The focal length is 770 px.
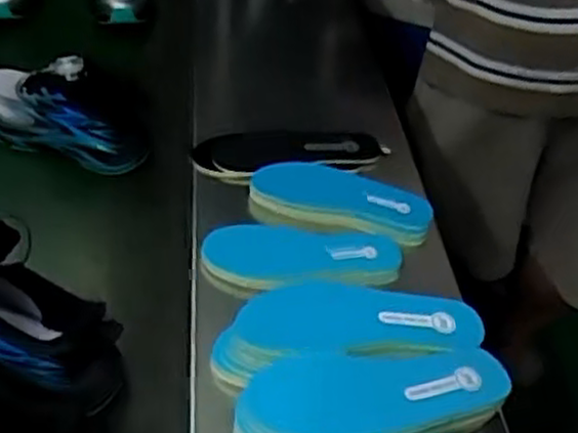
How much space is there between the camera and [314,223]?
2.416 ft

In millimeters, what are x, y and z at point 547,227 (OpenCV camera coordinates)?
(380, 15, 1132)

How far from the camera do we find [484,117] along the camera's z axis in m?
0.994

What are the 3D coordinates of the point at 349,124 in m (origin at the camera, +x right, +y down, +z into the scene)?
(0.120, -0.183, 1.505)

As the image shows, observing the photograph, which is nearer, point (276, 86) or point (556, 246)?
point (556, 246)

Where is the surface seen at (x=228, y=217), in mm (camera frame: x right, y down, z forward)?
(-58, 0, 727)

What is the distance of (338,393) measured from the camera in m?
0.553

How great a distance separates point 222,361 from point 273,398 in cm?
6.8

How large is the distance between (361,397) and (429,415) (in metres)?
0.049

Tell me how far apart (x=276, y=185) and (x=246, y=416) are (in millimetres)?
270

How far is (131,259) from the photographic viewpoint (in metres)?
0.724

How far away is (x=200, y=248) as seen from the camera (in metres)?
0.694

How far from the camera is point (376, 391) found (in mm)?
560

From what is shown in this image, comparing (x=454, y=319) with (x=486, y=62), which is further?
(x=486, y=62)

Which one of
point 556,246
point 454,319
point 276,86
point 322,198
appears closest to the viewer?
point 454,319

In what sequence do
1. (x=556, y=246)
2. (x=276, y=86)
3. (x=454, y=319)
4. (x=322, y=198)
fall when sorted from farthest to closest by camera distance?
(x=276, y=86) → (x=556, y=246) → (x=322, y=198) → (x=454, y=319)

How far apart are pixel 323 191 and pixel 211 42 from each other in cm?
59.3

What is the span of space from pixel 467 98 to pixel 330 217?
0.344 metres

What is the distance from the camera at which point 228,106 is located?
1.388 metres

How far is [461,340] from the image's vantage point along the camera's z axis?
60.5cm

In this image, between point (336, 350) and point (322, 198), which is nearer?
point (336, 350)

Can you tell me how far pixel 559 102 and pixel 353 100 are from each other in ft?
1.948

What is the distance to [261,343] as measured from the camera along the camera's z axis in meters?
0.582
